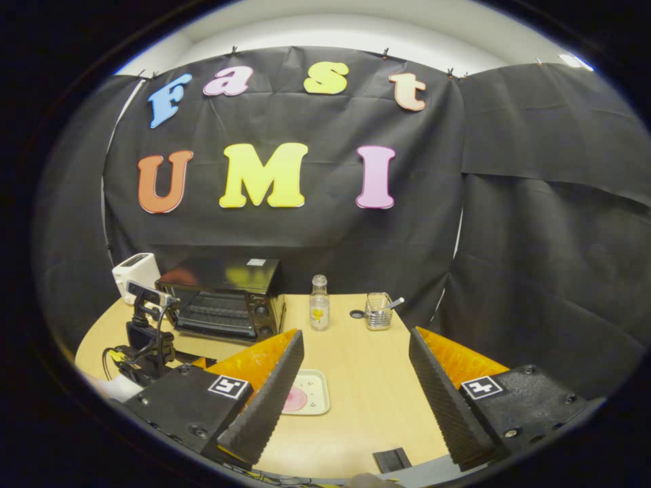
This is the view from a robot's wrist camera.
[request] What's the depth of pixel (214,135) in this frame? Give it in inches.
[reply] 28.6 in
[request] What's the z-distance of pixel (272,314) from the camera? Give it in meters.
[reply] 0.502 m
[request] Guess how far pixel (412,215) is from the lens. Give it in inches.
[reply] 35.2 in
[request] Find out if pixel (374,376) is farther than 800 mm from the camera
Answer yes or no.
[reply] no
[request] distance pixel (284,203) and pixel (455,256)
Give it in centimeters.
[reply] 84.3 cm
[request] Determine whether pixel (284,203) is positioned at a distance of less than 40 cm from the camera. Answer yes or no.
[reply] no
